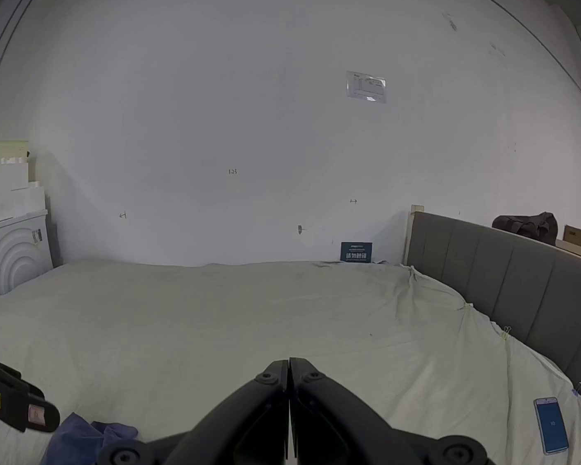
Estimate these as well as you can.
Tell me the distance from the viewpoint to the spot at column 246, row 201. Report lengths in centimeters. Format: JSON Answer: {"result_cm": 114.8}
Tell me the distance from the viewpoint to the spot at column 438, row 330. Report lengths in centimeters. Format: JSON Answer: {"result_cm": 54.2}
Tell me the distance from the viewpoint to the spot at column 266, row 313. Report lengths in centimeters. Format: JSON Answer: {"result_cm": 66.4}
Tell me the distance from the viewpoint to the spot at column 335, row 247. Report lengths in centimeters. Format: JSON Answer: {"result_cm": 122.2}
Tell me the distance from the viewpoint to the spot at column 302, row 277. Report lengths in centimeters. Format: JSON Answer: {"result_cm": 96.6}
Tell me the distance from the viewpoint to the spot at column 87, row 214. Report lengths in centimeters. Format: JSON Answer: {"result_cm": 107.8}
